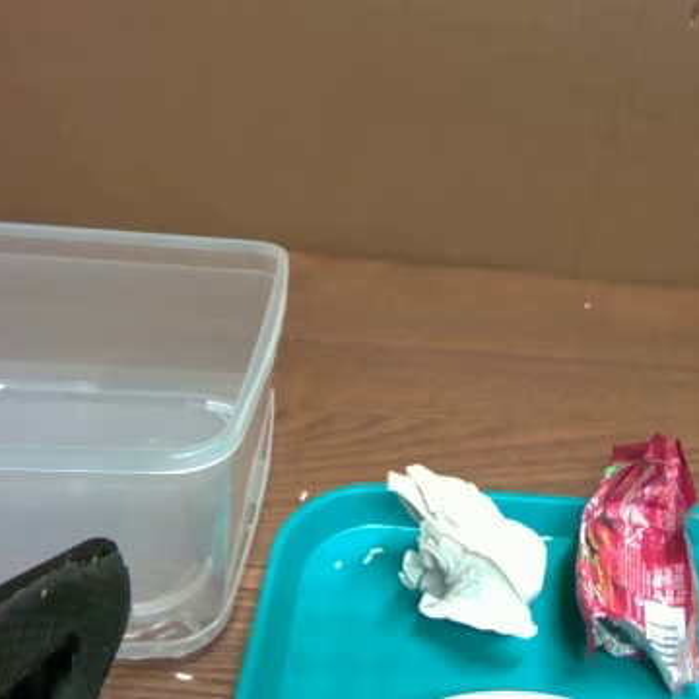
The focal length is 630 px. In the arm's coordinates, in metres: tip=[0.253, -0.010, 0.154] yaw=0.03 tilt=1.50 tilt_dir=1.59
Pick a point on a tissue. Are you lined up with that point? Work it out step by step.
Tissue: at (466, 554)
Spot straight below the gripper: below the picture
Error right in the picture ≈ 0.032 m
Error up in the picture ≈ 0.117 m
Picture right, in the arm's axes = (cos(yaw), sin(yaw)) = (cos(0.03), sin(0.03)) = (1.000, 0.030)
Picture up, in the arm's axes = (-sin(yaw), cos(yaw)) = (-0.030, 1.000)
Move = error right · picture right + error up · picture up = 0.032 · (1.000, 0.030) + 0.117 · (-0.030, 1.000) = (0.028, 0.118) m
Target = tip + move = (0.253, -0.010) + (0.028, 0.118) = (0.281, 0.108) m
Distance to move = √(0.028² + 0.118²) = 0.121 m
Lined up (within 0.02 m)? 0.121 ≥ 0.02, so no
